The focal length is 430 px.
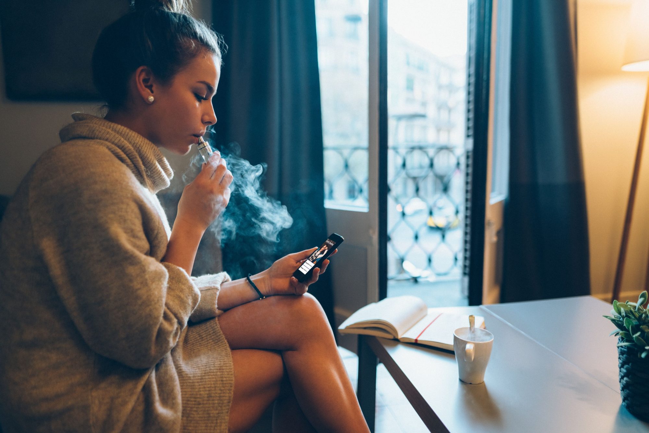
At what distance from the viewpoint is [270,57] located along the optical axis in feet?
6.70

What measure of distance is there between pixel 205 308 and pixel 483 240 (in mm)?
1811

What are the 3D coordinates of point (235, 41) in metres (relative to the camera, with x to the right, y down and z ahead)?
(-0.42, -0.83, 2.04)

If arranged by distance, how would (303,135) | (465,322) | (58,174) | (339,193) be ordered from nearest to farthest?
(58,174), (465,322), (303,135), (339,193)

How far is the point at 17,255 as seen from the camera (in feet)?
2.32

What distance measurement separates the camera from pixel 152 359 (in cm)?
75

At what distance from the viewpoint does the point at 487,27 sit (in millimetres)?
2203

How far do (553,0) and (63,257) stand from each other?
2643 millimetres

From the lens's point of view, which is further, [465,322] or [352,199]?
[352,199]

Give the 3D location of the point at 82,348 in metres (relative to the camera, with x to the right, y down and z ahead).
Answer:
(-0.42, 0.23, 0.75)

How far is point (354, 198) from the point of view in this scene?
124 inches

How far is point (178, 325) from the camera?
799 mm

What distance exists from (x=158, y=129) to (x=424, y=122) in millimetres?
3944

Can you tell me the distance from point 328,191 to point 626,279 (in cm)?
207

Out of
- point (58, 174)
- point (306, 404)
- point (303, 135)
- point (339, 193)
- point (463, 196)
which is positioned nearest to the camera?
point (58, 174)

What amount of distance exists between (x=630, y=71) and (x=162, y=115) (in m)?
2.83

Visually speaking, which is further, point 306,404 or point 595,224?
point 595,224

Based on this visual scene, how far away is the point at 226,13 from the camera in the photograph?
6.73 feet

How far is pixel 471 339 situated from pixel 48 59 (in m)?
1.88

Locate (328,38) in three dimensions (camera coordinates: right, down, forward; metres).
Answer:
(0.02, -0.96, 2.31)

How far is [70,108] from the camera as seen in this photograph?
183 cm

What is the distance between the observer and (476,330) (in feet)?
3.29

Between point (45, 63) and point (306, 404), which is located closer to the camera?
point (306, 404)
